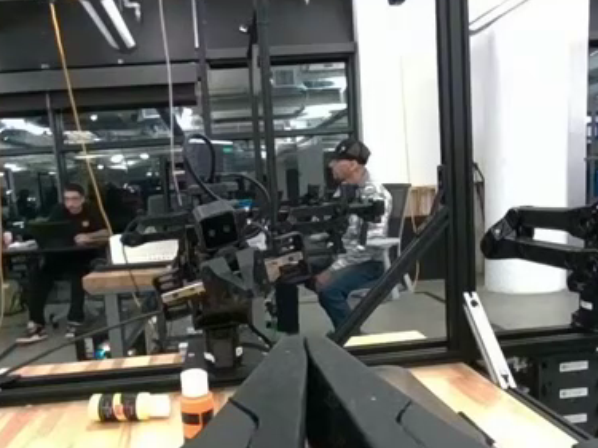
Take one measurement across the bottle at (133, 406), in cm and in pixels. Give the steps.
Actual size ≈ 10.9 cm
Edges: (88, 408), (169, 405)
Size in the image = √((169 - 88)² + (408 - 405)²) = 81 px
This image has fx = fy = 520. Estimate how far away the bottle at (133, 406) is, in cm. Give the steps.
Distance from the camera = focal length × actual size / size in the image = 520 × 10.9 / 81 = 70.0 cm
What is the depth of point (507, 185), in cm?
415.4
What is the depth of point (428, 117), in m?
4.230
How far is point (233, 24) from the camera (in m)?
4.107
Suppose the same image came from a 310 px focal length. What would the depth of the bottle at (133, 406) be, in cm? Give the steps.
Distance from the camera = focal length × actual size / size in the image = 310 × 10.9 / 81 = 41.7 cm
